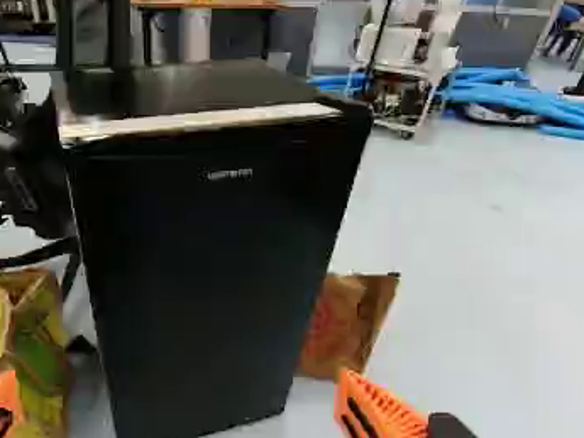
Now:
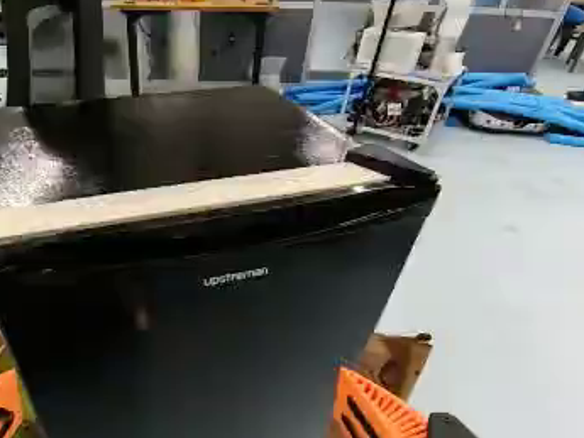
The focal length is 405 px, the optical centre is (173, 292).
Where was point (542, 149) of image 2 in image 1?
[534, 140]
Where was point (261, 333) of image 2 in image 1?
[249, 228]
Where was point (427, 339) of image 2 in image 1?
[396, 276]
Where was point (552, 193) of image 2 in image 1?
[537, 177]
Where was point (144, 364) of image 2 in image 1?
[165, 244]
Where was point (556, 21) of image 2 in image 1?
[550, 19]
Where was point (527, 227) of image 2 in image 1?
[509, 206]
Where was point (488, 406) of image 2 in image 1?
[456, 347]
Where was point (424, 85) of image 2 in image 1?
[419, 77]
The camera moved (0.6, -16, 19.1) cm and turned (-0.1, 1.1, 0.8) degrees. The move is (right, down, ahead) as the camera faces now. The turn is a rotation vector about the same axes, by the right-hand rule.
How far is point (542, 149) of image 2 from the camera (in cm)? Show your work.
Same point in image 1: (534, 140)
Lens distortion: too large to triangulate
Estimated depth ≈ 253.9 cm
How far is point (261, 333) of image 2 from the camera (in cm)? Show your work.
Same point in image 1: (249, 228)
Lens distortion: small
Corrected for the turn = (249, 228) rotated by (0.1, -1.1, -0.8) degrees = (240, 226)
Disparity in y = 226 - 333 = -107 px
Pixels from centre = 226 - 292 = -66 px
Depth = (focal length × move down - pixels from centre × move ahead) / disparity = (405 × (-16) - (-66) × 19.1) / (-107) = (-6480 - (-1260.6)) / (-107) = -5219.4 / (-107) = 48.8 cm
